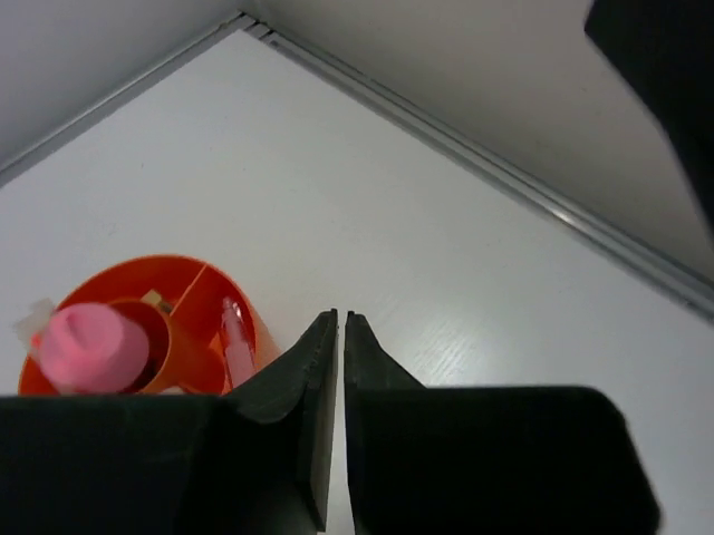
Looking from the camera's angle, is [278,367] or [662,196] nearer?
[278,367]

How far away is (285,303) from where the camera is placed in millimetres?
382

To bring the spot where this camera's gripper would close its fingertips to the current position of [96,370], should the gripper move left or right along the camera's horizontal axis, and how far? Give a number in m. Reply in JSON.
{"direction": "left", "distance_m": 0.123}

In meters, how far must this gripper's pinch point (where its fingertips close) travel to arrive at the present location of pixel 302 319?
0.23

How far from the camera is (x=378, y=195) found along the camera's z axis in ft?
1.41

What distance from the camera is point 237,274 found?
0.40m

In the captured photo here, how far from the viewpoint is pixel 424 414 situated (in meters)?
0.03

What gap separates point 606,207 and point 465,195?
146 millimetres

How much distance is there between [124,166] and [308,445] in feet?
1.57

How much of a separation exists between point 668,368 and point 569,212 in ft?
0.55

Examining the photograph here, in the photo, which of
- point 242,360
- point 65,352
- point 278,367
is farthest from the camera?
point 242,360

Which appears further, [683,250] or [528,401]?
[683,250]

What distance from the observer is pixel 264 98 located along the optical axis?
0.50 meters

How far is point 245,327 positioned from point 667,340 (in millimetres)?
333

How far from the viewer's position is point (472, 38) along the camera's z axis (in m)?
0.41

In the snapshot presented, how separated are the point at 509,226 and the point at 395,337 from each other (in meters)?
0.15

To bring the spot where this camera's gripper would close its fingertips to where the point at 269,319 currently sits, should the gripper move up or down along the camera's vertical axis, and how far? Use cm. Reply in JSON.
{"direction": "down", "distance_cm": 2.6}

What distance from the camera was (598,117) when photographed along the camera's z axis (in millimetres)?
377

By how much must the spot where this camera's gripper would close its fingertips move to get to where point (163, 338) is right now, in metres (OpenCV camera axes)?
(-0.112, 0.024, 0.112)

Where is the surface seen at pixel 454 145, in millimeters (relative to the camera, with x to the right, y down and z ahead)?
(101, -133, 473)

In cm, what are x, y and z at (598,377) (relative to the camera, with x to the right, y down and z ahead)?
(18.6, 8.6, 34.0)

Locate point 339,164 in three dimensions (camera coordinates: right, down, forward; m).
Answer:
(-0.022, -0.106, 0.449)

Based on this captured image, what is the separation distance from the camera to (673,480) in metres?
0.30

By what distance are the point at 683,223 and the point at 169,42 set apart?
0.62 meters

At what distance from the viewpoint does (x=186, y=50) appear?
566 millimetres

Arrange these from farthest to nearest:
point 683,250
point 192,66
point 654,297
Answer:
point 192,66, point 683,250, point 654,297

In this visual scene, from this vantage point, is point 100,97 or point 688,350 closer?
point 688,350
